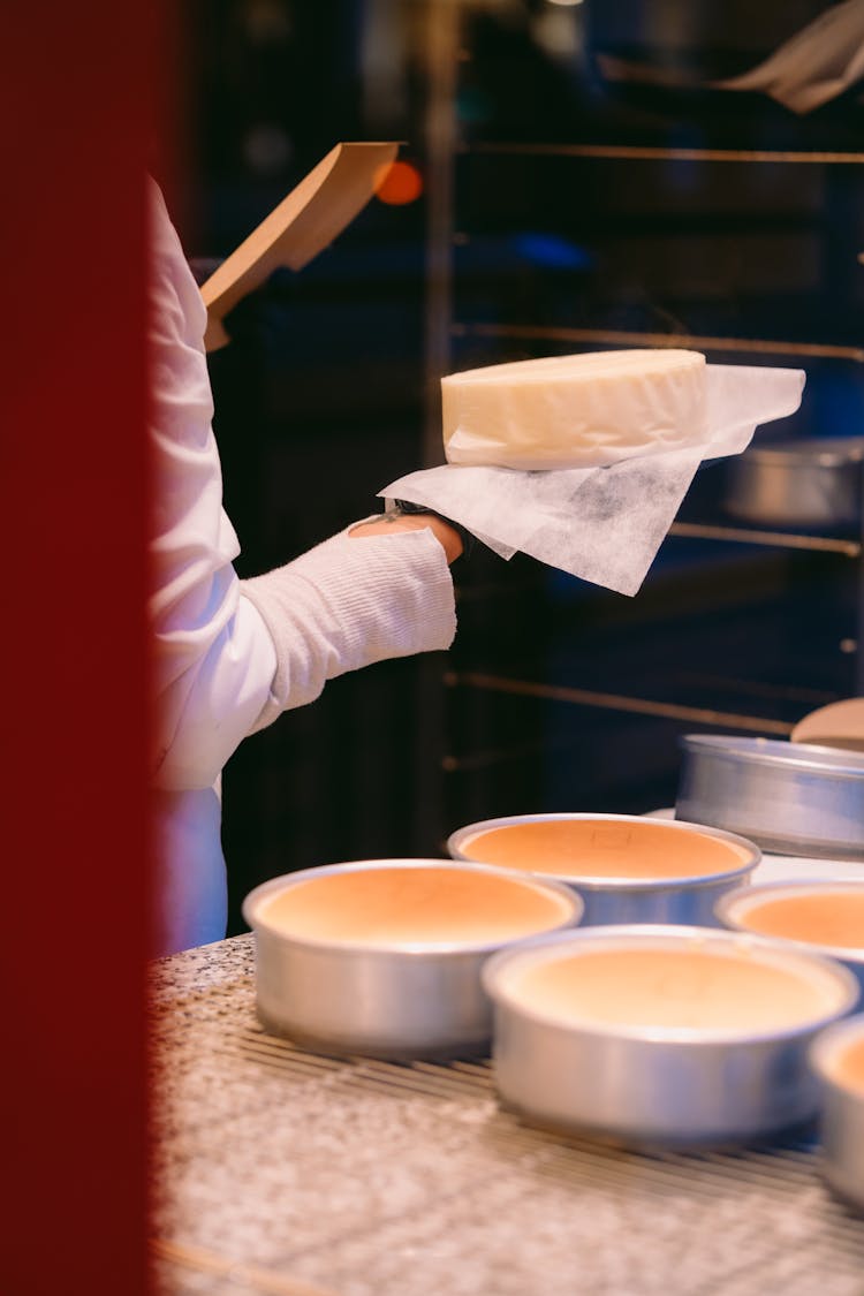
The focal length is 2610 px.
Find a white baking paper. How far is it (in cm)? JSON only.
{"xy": [604, 497], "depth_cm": 169.7}
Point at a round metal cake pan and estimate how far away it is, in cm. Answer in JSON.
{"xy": [393, 961], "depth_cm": 131.5}
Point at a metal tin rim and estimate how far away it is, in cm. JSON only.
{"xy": [394, 945], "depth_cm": 134.1}
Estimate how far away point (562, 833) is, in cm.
158.9
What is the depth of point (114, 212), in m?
0.992
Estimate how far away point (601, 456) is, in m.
1.749
